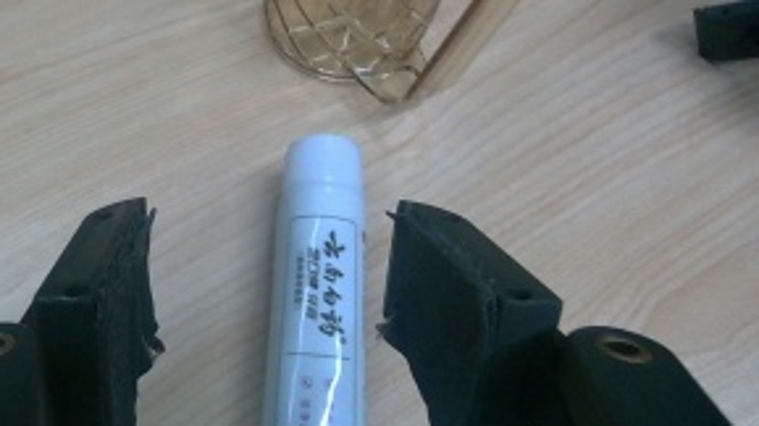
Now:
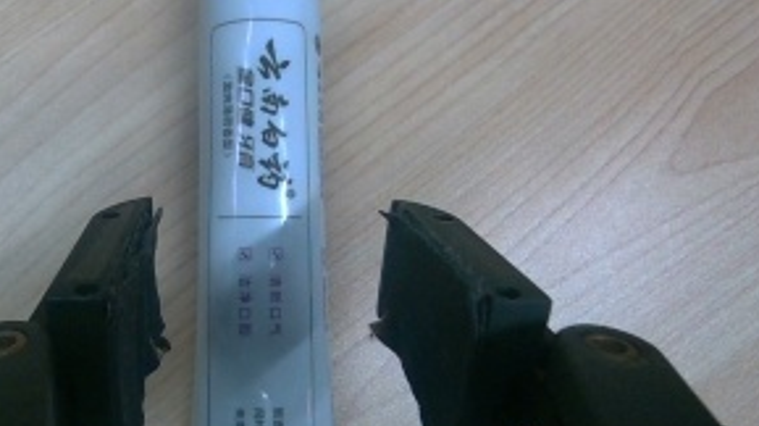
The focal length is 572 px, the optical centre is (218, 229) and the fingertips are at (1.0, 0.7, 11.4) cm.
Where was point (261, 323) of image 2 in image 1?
out of view
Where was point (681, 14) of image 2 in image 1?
[629, 242]
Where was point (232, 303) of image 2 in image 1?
[294, 420]
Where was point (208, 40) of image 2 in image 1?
[287, 227]
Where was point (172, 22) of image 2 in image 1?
[253, 212]
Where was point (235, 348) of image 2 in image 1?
out of view
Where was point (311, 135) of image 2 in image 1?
[358, 300]
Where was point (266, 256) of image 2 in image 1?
[322, 385]
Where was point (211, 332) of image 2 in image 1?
out of view
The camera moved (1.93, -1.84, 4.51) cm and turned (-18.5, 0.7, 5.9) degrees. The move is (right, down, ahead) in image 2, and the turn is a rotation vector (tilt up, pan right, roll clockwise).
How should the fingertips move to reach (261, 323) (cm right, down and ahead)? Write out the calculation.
In image 1: out of view, so can't triangulate
Depth by eye ≈ 12.5 cm
Right of the camera = (x - centre x) * depth / focal length = (261 - 218) * 12.5 / 572 = 0.9 cm
Down from the camera = (y - centre y) * depth / focal length = (323 - 229) * 12.5 / 572 = 2.1 cm
Offset = (right, down, depth) - fingertips = (0.9, 2.1, 12.5) - (1.0, 0.7, 11.4) = (-0.1, 1.4, 1.1) cm
Between the fingers? maybe
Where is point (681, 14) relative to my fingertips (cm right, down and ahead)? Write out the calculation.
In image 1: (629, 242)
Lens distortion: small
With the camera's turn undone = (629, 242) rotated by (18.5, -0.7, -5.9) degrees = (632, 8)
Disparity in x = 632 - 681 = -49 px
Pixels from centre = 632 - 218 = 414 px
Depth = (focal length * move right - pixels from centre * move ahead) / disparity = (572 * 1.93 - 414 * 4.51) / (-49) = (1103.96 - 1867.14) / (-49) = -763.18 / (-49) = 15.6 cm
Right of the camera ≈ 12.8 cm
Down from the camera ≈ -6.0 cm
Offset = (right, down, depth) - fingertips = (12.8, -6.0, 15.6) - (1.0, 0.7, 11.4) = (11.8, -6.7, 4.2) cm
Between the fingers? no
